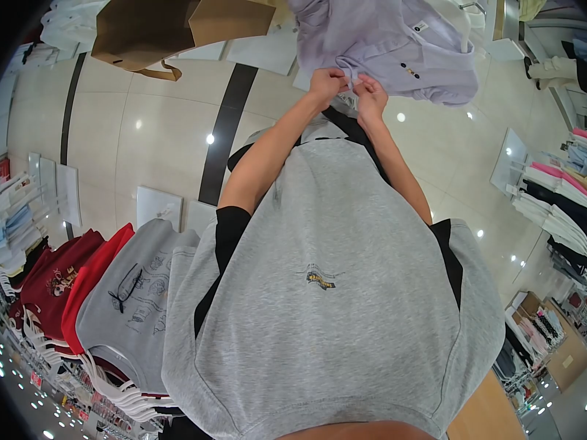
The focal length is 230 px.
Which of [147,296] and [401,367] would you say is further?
[147,296]

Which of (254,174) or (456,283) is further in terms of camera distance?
(254,174)

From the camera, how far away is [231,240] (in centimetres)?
28.4

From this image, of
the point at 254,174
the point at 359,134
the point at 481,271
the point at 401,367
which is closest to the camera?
the point at 401,367

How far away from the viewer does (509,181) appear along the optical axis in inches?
52.91

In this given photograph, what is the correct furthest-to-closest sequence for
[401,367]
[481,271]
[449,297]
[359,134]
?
[359,134]
[481,271]
[449,297]
[401,367]

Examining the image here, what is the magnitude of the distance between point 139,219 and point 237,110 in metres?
1.085

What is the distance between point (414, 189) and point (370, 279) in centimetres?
28.6

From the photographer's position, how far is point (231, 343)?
181 mm

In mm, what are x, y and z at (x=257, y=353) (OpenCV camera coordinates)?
(-33, 115, 169)

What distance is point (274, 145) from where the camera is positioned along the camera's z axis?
37.4 centimetres

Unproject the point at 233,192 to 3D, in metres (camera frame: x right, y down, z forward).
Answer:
(-0.095, -0.044, 0.346)

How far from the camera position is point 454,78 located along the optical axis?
0.292 meters

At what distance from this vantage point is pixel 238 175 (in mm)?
353

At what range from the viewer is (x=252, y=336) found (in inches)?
7.14

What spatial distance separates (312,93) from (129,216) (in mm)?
1830

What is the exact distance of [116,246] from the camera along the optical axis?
62.7cm

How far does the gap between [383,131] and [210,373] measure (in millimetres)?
486

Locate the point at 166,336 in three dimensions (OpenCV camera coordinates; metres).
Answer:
(-0.142, 0.125, 0.194)

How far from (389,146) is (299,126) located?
0.186 meters

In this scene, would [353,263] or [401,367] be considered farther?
[353,263]

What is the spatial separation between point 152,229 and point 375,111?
2.887 feet

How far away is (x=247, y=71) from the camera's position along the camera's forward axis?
3.677 feet
